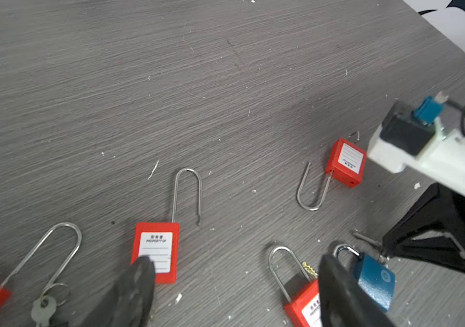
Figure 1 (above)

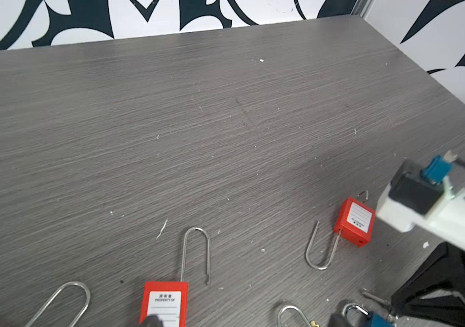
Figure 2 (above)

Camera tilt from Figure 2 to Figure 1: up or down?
Down.
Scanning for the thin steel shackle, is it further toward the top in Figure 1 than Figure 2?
Yes.
